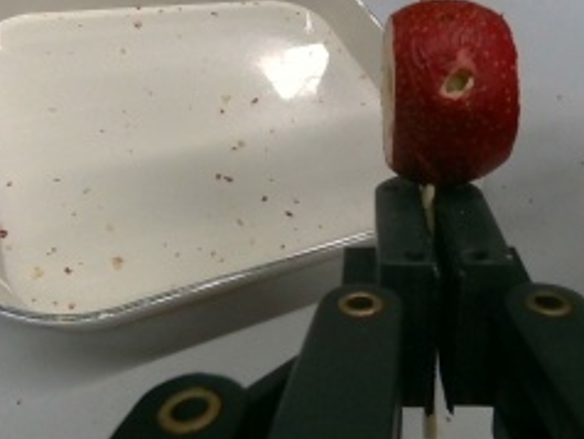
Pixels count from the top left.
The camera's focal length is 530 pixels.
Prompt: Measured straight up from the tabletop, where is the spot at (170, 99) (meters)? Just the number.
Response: 0.00

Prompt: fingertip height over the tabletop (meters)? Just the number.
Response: 0.05

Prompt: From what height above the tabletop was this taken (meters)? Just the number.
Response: 0.13

